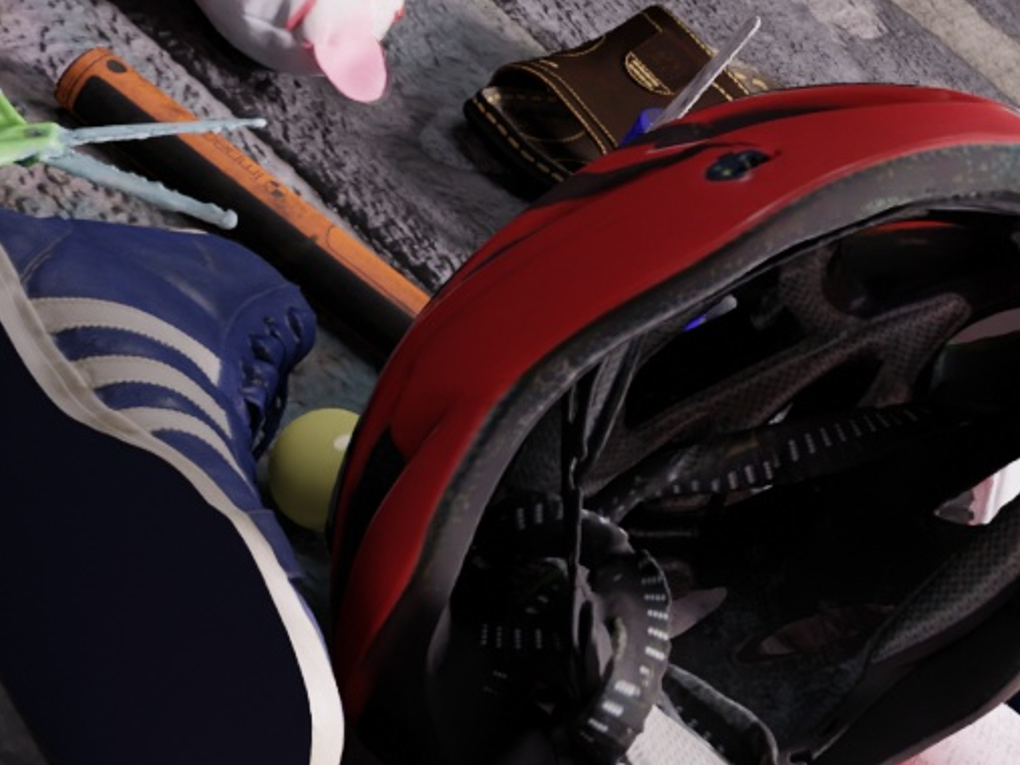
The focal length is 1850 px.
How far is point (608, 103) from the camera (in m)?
0.97
